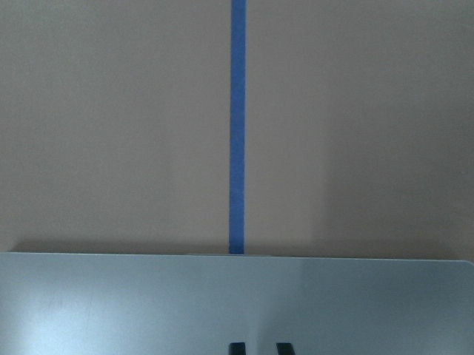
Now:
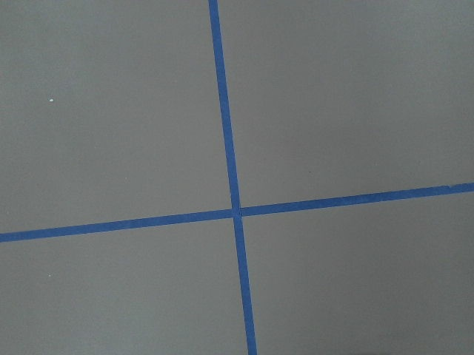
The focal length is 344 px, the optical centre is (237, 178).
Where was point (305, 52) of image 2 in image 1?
out of view
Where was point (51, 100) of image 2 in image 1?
out of view
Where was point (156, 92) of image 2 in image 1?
out of view
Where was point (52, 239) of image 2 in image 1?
out of view
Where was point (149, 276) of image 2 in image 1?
[83, 74]
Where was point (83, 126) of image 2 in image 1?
out of view
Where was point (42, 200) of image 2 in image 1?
out of view
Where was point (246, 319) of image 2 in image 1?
[232, 164]
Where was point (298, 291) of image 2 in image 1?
[326, 127]
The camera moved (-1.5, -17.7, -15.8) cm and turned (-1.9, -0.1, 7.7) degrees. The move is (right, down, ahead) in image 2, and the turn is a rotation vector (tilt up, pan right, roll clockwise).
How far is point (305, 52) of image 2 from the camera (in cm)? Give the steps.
Same point in image 1: out of view, so can't triangulate
Depth: about 38.1 cm
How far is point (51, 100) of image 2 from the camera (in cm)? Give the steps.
Same point in image 1: out of view, so can't triangulate
Depth: about 39.4 cm
